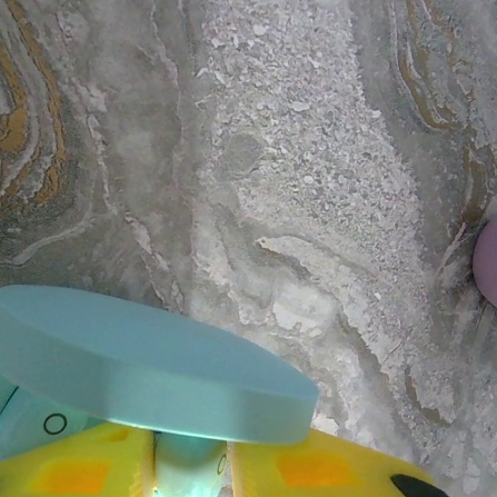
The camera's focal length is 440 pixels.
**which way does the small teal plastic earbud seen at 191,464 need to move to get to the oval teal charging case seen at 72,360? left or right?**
Left.

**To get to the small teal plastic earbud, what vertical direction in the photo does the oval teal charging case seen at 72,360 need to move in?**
Down.

